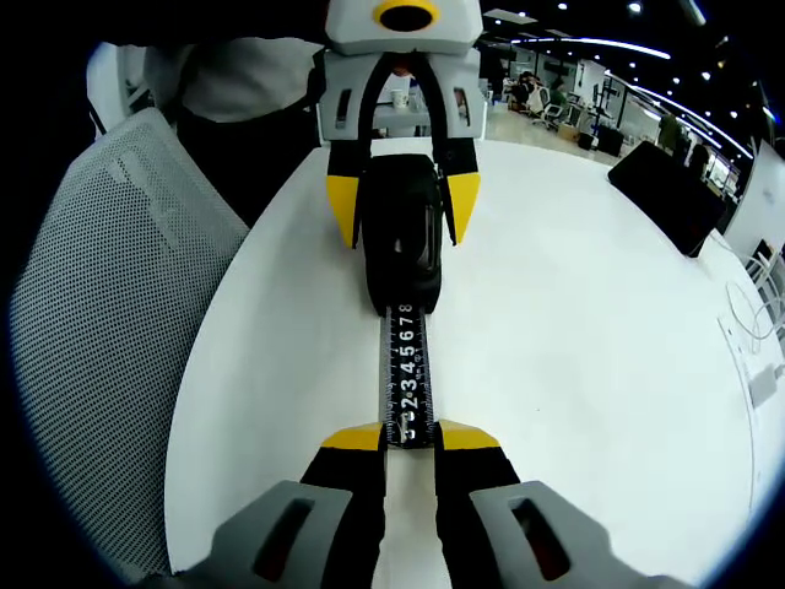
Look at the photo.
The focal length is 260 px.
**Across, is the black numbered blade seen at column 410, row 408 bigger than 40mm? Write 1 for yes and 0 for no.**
0

